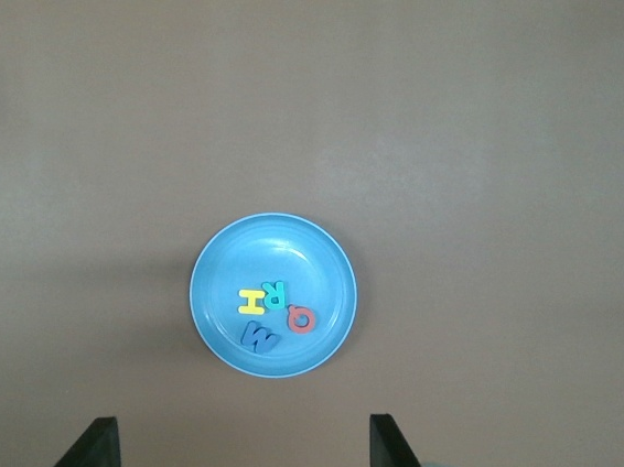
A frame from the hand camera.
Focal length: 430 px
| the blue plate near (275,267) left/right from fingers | 1.6cm to the right. |
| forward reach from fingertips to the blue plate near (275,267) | 36.0cm. |
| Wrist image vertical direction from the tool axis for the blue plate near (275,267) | Up. |
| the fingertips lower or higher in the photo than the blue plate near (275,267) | Lower. |
